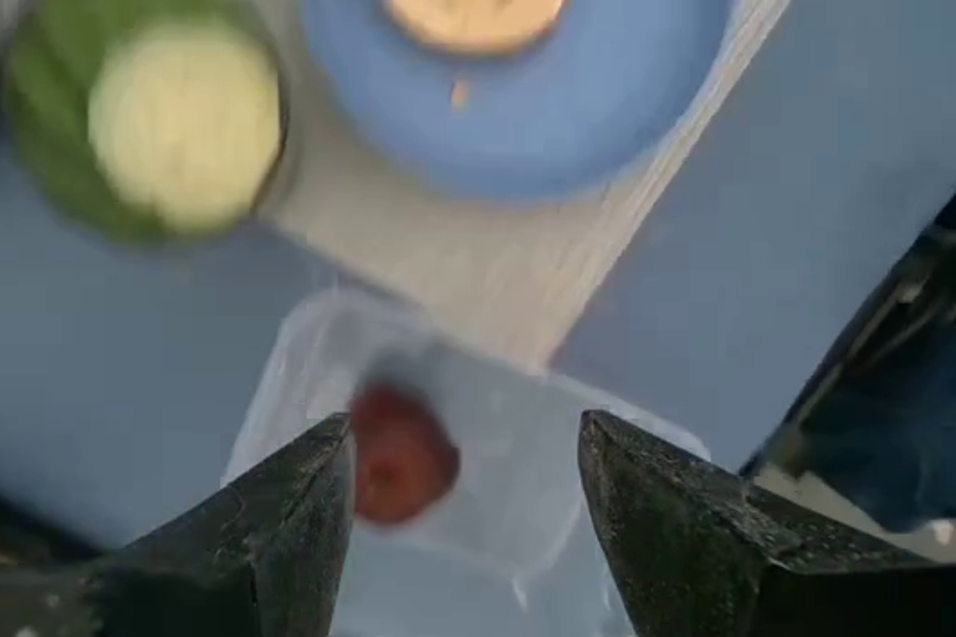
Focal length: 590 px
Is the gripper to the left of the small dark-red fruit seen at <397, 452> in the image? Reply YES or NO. NO
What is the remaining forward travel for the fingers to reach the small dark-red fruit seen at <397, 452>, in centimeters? In the pointing direction, the distance still to close between the jaws and the small dark-red fruit seen at <397, 452> is 13.7 cm.
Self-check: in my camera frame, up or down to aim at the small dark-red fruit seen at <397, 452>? To point straight at the small dark-red fruit seen at <397, 452>, the robot's hand shifts in its camera picture down.
